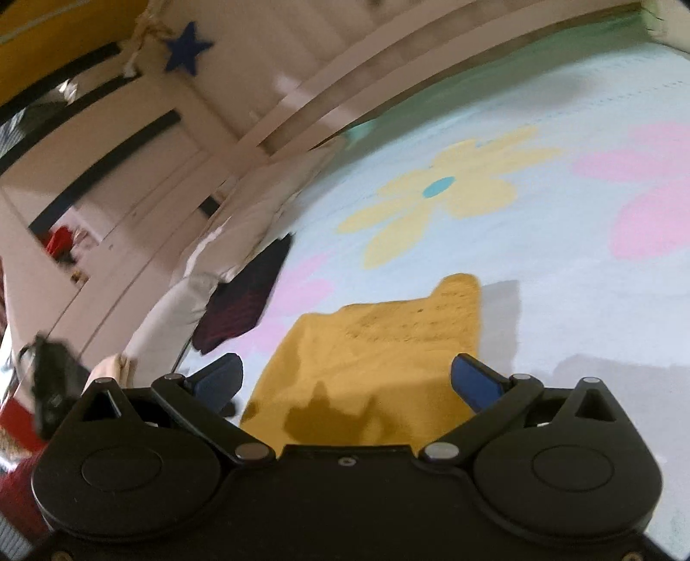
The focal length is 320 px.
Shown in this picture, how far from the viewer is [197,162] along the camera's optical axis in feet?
3.378

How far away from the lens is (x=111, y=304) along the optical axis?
2.438 ft

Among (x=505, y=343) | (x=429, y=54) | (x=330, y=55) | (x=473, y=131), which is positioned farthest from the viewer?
(x=330, y=55)

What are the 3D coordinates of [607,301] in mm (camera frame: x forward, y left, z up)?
(152, -160, -10)

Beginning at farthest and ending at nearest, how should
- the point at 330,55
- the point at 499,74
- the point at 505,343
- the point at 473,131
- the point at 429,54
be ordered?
1. the point at 330,55
2. the point at 429,54
3. the point at 499,74
4. the point at 473,131
5. the point at 505,343

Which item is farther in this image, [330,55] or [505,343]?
[330,55]

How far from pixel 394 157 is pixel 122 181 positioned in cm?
85.5

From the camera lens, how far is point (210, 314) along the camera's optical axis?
597mm

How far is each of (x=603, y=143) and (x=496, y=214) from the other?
6.08 inches

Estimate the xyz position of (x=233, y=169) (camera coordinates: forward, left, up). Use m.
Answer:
(1.126, 0.441, 0.444)

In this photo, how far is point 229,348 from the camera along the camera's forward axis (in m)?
0.492

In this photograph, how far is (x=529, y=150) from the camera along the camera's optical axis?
317 mm

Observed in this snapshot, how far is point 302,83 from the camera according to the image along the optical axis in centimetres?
90.0

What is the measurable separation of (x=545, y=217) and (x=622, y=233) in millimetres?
78

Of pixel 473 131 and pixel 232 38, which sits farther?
pixel 232 38

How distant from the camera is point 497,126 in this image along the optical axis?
413mm

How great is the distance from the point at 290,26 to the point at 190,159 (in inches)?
23.11

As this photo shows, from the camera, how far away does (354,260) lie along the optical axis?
0.415 meters

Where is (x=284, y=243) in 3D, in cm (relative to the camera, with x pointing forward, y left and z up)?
(63.3, 12.7, 8.4)

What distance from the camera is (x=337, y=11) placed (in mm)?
703

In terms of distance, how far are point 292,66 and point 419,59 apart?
0.429 meters

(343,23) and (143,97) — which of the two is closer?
(343,23)

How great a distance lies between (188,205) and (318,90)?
1.898 ft
